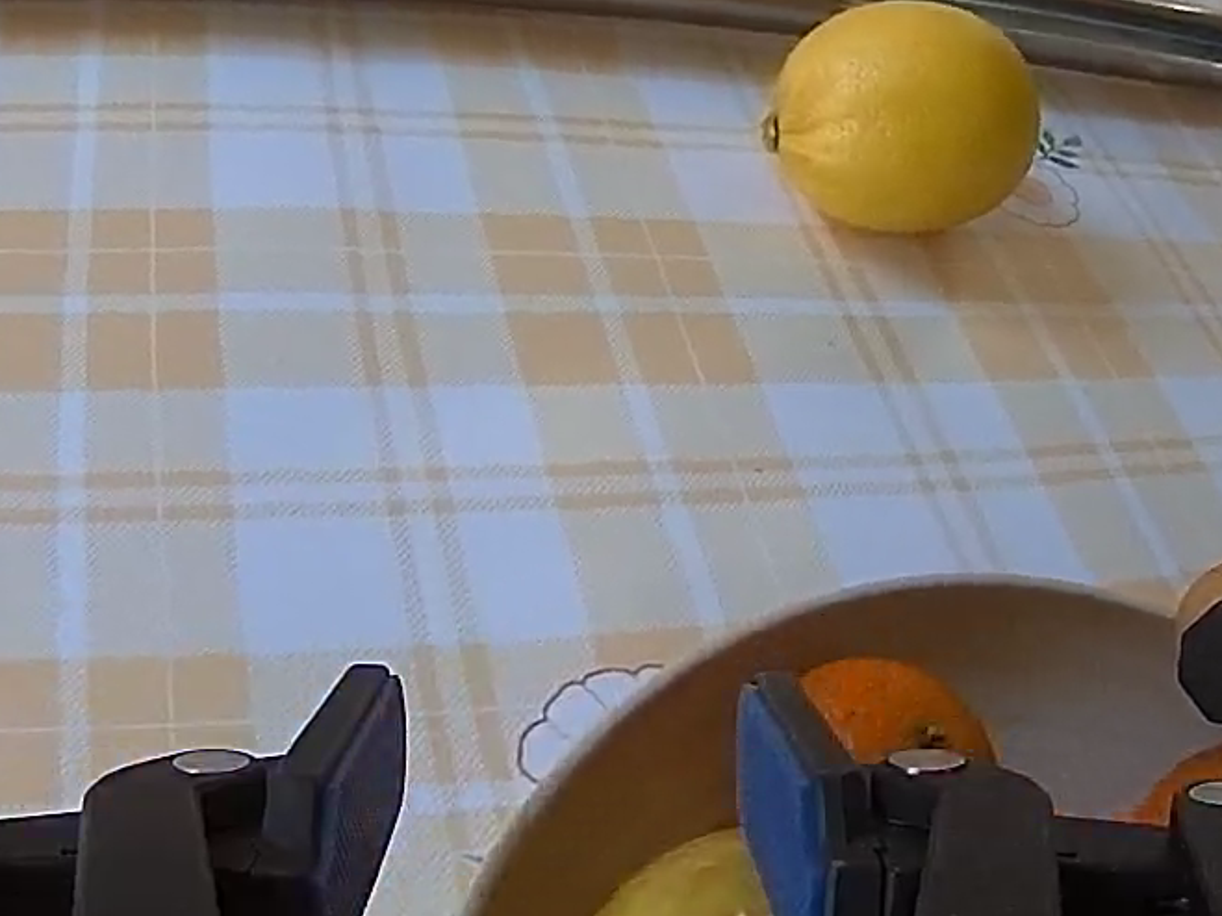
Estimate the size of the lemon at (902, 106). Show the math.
Physical span ≈ 5.2 cm
Opposite edges: (902, 0), (902, 232)
Span in pixels = 232 − 0 = 232 px
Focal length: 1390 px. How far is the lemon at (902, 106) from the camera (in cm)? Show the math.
Depth = focal length × physical span ÷ span in pixels = 1390 × 5.2 ÷ 232 = 31.2 cm
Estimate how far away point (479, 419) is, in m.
0.251
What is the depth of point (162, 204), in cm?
27.2
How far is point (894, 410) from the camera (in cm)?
27.8
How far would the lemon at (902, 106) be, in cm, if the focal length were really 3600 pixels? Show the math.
Depth = focal length × physical span ÷ span in pixels = 3600 × 5.2 ÷ 232 = 80.7 cm
